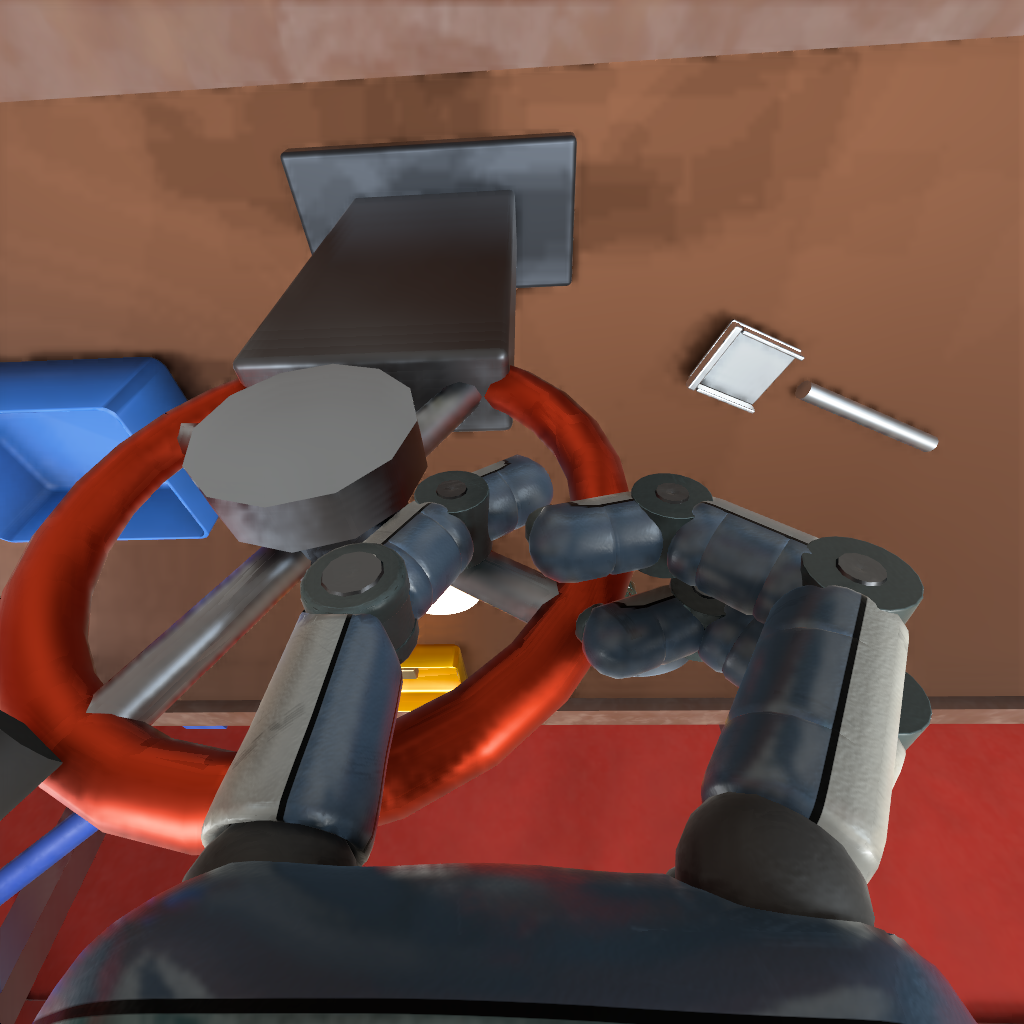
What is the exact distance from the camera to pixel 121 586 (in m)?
0.58

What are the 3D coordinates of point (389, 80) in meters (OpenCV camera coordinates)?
(-0.060, -0.212, 0.245)

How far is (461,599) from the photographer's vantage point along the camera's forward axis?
49.9 centimetres

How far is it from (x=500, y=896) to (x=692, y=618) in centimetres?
6.1

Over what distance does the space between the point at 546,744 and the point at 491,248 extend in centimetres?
304.1

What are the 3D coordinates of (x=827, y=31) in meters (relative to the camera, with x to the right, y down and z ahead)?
(0.137, -0.208, 0.215)

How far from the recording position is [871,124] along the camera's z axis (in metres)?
0.25

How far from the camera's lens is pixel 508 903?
0.04m

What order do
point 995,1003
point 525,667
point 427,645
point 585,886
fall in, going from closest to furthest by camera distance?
1. point 585,886
2. point 525,667
3. point 427,645
4. point 995,1003

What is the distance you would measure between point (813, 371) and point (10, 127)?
0.50 metres

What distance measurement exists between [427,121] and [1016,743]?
4.06 metres

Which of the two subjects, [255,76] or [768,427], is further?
[768,427]

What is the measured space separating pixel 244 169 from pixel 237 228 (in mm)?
34

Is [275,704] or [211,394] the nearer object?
[275,704]

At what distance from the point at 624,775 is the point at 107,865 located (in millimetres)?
2750

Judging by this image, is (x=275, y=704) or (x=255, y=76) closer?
(x=275, y=704)

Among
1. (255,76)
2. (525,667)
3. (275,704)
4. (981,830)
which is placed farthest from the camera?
(981,830)

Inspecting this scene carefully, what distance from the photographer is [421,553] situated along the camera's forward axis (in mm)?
89

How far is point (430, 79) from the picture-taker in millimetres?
244

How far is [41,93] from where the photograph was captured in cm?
23.5

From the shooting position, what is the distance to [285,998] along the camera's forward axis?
0.03 m

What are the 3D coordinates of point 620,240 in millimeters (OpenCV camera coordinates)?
(65, -162, 297)

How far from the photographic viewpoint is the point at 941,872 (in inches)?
94.04
